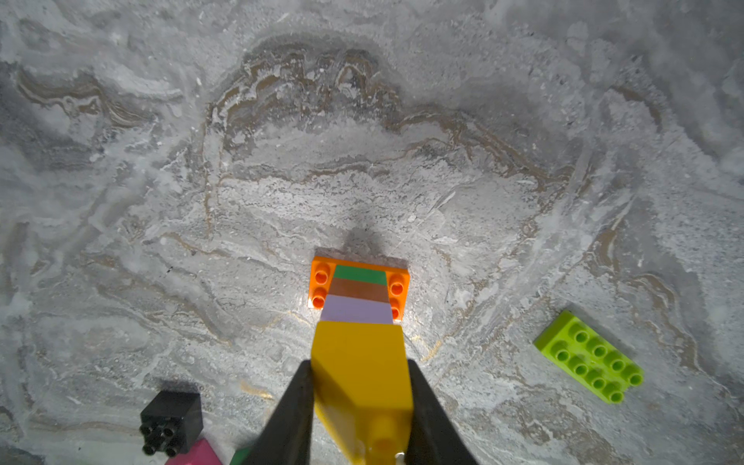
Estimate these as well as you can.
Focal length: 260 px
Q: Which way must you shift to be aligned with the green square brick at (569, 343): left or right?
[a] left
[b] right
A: b
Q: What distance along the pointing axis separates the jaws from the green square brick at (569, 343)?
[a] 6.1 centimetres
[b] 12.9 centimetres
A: a
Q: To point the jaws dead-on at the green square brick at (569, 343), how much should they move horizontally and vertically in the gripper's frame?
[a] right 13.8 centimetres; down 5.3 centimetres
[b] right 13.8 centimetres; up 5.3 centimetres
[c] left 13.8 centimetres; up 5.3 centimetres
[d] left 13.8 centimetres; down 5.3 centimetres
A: a
